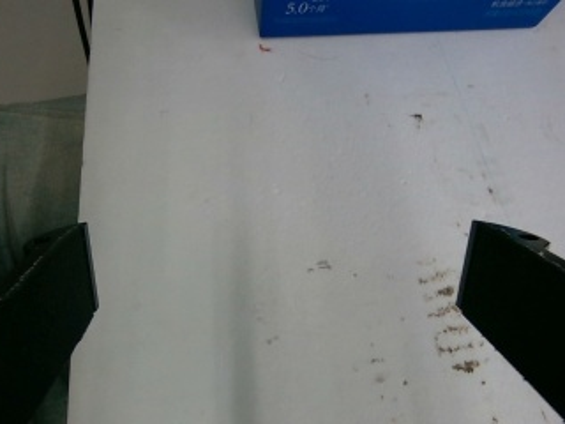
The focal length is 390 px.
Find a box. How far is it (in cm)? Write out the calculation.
Location: (290, 18)
Edge pixels: (258, 18), (542, 18)
Size in pixels = 542 − 258 = 284 px
Physical size ≈ 24.4 cm
Depth = focal length × physical size ÷ size in pixels = 390 × 24.4 ÷ 284 = 33.5 cm
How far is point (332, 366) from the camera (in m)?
0.231
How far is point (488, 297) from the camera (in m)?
0.088
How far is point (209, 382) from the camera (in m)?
0.227
